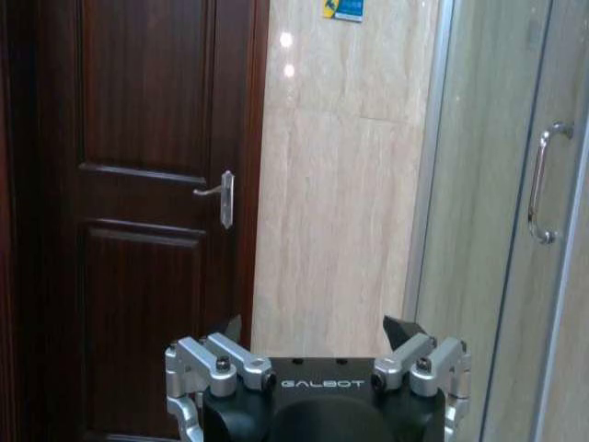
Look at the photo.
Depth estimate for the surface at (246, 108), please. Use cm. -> 91.9 cm.
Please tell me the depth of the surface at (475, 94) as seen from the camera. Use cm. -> 77.8 cm.
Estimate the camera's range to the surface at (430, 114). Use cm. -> 94.4 cm.
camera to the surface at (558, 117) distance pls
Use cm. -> 53.2 cm.
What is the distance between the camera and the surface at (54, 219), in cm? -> 105.2 cm.
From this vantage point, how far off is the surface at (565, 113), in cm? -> 52.1 cm.
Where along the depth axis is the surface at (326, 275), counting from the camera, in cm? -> 100.4 cm.
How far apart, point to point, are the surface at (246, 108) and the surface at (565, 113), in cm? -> 75.8 cm.
